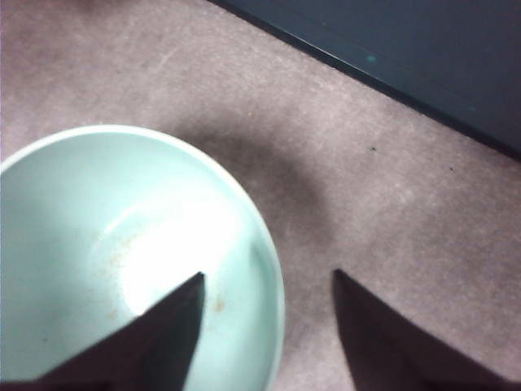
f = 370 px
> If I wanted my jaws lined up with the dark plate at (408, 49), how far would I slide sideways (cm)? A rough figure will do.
For the dark plate at (408, 49): 6 cm right.
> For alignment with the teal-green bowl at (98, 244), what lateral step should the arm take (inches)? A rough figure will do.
Something like 3 in left.
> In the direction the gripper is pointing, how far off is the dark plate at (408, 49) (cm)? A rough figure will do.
8 cm in the pointing direction.
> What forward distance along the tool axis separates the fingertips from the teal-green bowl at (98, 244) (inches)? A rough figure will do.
About 2 in.
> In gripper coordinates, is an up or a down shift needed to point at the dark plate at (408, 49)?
The gripper should go up.
